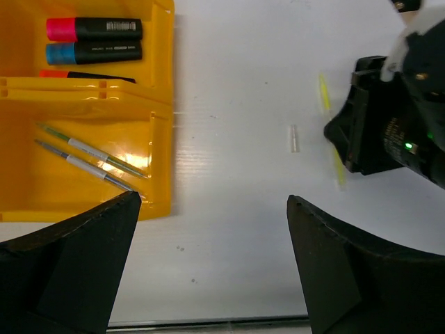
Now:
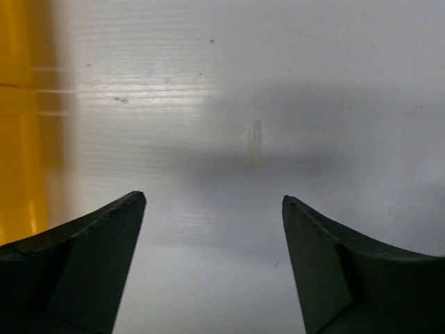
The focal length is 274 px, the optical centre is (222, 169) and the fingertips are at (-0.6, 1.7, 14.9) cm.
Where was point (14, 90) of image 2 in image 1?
[167, 107]
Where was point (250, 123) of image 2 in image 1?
[291, 127]
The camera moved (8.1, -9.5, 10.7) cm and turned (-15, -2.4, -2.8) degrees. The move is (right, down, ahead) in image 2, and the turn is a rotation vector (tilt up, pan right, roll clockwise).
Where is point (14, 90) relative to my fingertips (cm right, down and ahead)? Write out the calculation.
In image 1: (167, 107)
Lens distortion: small
With the camera's turn undone = (167, 107) rotated by (15, 2.4, 2.8) degrees = (179, 23)
Shift in x = 179 - 14 = 165 px
Pixels from centre = 179 - 222 = -43 px
Depth = (focal length * move right - pixels from centre * move ahead) / shift = (274 * 8.1 - (-43) * 10.7) / 165 = (2219.4 - (-460.1)) / 165 = 2679.5 / 165 = 16.2 cm
Right of the camera ~ -12.5 cm
Down from the camera ~ -4.7 cm
Offset = (right, down, depth) - fingertips = (-12.5, -4.7, 16.2) - (-0.6, 1.7, 14.9) = (-11.9, -6.4, 1.3) cm
Between the fingers? no
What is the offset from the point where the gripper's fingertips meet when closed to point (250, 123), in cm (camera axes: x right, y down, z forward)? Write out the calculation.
In image 1: (291, 127)
Lens distortion: small
With the camera's turn undone = (291, 127) rotated by (15, 2.4, 2.8) degrees = (313, 52)
Shift in y = 52 - 123 = -71 px
Pixels from centre = 52 - 169 = -117 px
Depth = (focal length * move down - pixels from centre * move ahead) / shift = (274 * (-9.5) - (-117) * 10.7) / (-71) = (-2603 - (-1251.9)) / (-71) = -1351.1 / (-71) = 19.0 cm
Right of the camera = (x - centre x) * depth / focal length = (250 - 222) * 19.0 / 274 = 1.9 cm
Down from the camera = (y - centre y) * depth / focal length = (123 - 169) * 19.0 / 274 = -3.2 cm
Offset = (right, down, depth) - fingertips = (1.9, -3.2, 19.0) - (-0.6, 1.7, 14.9) = (2.5, -4.9, 4.1) cm
Between the fingers? no
